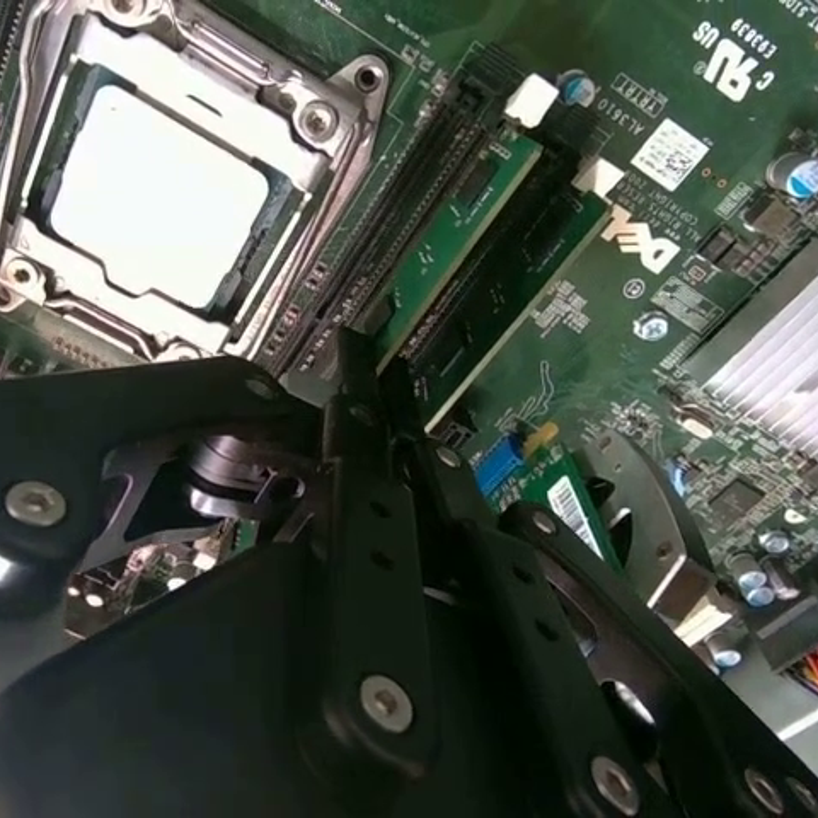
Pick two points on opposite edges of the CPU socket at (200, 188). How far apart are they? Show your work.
Actual span ≈ 7.7 cm
Edges: (14, 133), (333, 227)
Apparent span = √((333 - 14)² + (227 - 133)²) = 333 px
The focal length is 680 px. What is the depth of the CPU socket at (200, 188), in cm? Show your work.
Depth = focal length · actual span / apparent span = 680 · 7.7 / 333 = 15.7 cm
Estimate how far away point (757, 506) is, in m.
0.199
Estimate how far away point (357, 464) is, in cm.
11.3
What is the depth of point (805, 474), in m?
0.191
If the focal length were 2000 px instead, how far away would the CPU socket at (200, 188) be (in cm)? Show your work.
Depth = focal length · actual span / apparent span = 2000 · 7.7 / 333 = 46.2 cm
